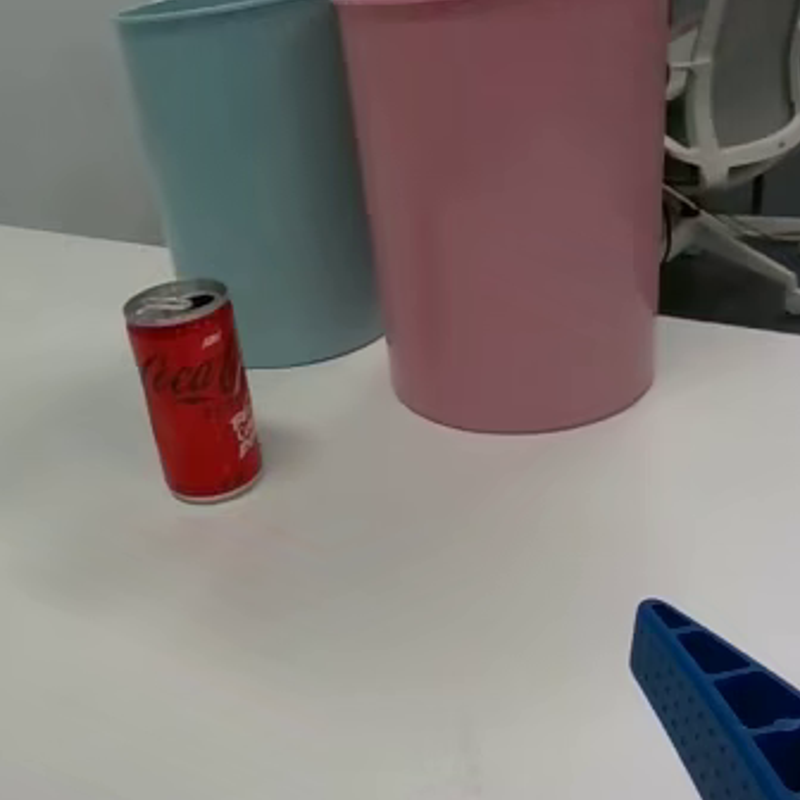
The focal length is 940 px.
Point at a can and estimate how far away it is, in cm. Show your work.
Pixel: (189, 358)
Edge pixels: (171, 284), (224, 499)
Apparent size = √((224 - 171)² + (499 - 284)²) = 221 px
Real size ≈ 11.1 cm
Distance from the camera = focal length · real size / apparent size = 940 · 11.1 / 221 = 47.2 cm
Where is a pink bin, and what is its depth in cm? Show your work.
Pixel: (510, 153)
Edge pixels: (370, 214), (660, 172)
Apparent size = √((660 - 370)² + (214 - 172)²) = 293 px
Real size ≈ 14.2 cm
Distance from the camera = focal length · real size / apparent size = 940 · 14.2 / 293 = 45.6 cm
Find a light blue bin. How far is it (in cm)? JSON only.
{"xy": [244, 125], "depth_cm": 52.8}
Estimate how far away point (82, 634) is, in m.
0.402
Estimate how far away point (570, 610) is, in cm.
36.8
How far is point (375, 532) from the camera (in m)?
0.434
